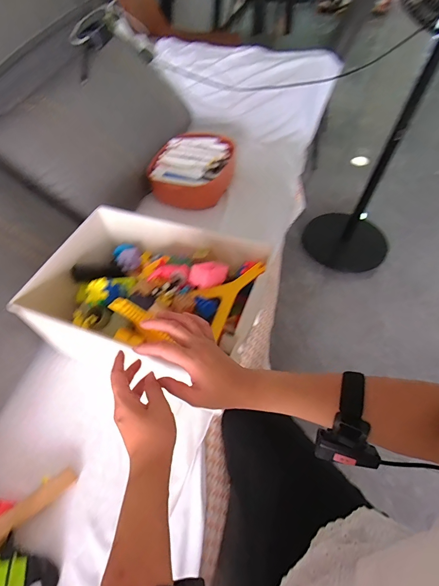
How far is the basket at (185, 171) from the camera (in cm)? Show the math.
Edges: (146, 170), (234, 170)
Actual span ≈ 26.6 cm
Span in pixels = 234 − 146 = 88 px
Focal length ≈ 330 px
Distance = focal length × actual span ÷ span in pixels = 330 × 26.6 ÷ 88 = 99.8 cm
